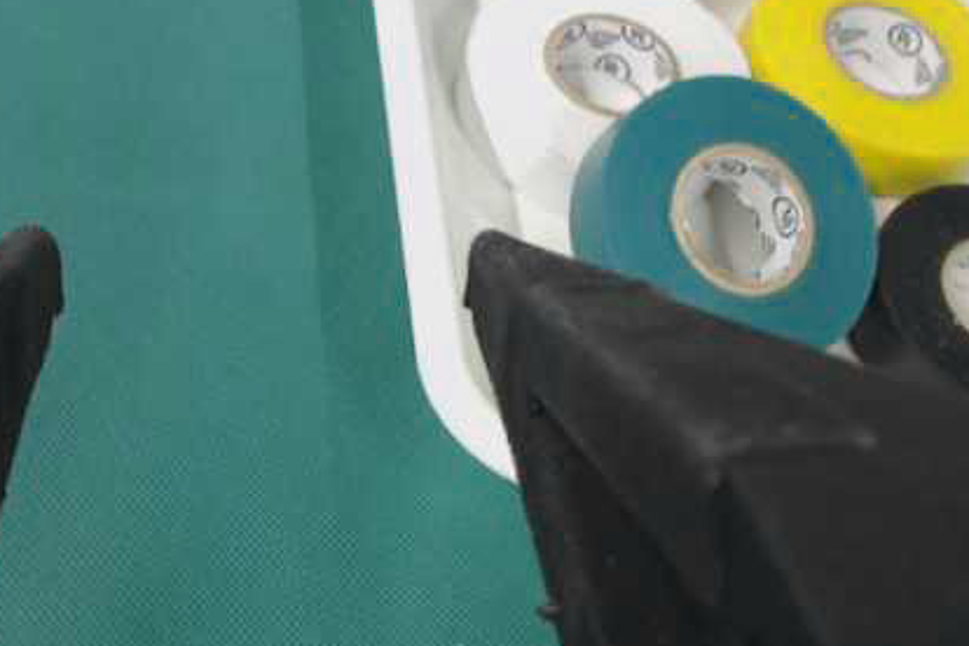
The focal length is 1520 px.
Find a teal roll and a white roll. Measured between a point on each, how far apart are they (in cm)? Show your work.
Teal roll: pixel (719, 195), depth ≈ 37.4 cm
White roll: pixel (574, 43), depth ≈ 41.1 cm
Offset in the image plane ≈ 5.1 cm
Depth offset = 41.1 - 37.4 = 3.7 cm
Straight-line distance = √(offset in the image plane² + depth offset²) = √(5.1² + 3.7²) = 6.3 cm
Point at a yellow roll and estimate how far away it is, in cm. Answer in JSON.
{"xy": [871, 43], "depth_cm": 42.7}
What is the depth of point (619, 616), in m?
0.120
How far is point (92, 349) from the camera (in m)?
0.349
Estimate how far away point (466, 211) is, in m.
0.386
